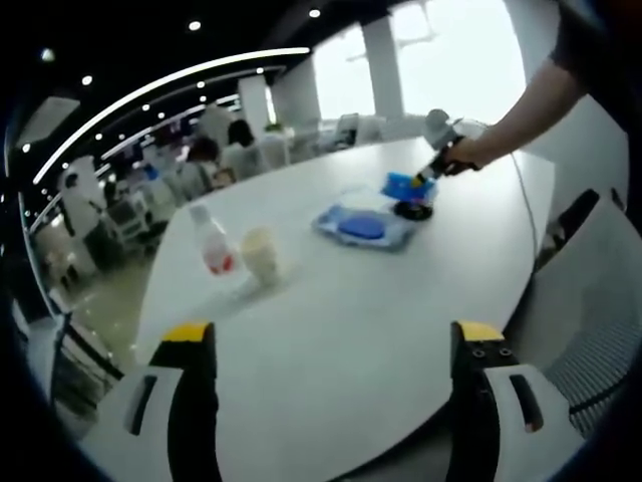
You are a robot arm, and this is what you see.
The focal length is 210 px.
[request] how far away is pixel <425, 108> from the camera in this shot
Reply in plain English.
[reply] The distance between the lens and pixel <425, 108> is 219.4 cm.
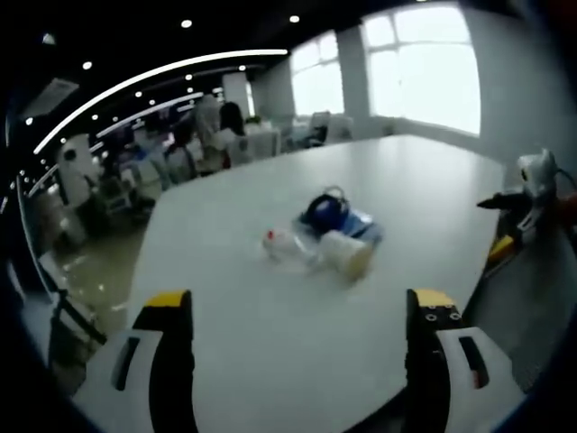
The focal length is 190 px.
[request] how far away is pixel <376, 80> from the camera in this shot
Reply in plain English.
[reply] The distance between the lens and pixel <376, 80> is 221.9 cm.
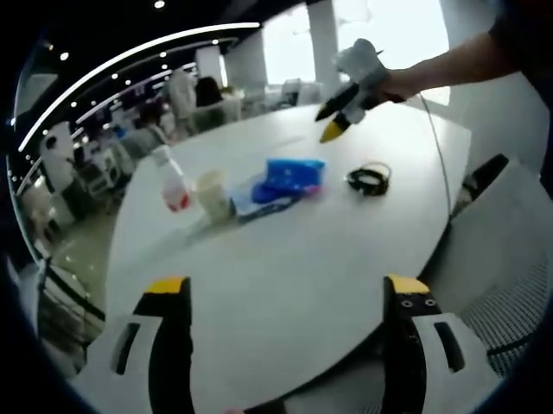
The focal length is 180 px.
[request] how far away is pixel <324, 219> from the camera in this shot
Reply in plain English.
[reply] The distance between the lens and pixel <324, 219> is 32.3 cm.
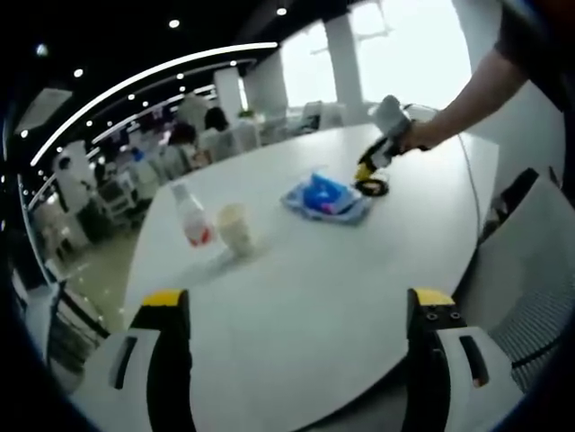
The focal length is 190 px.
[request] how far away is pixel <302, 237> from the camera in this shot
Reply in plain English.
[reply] The distance between the lens and pixel <302, 237> is 37.8 cm.
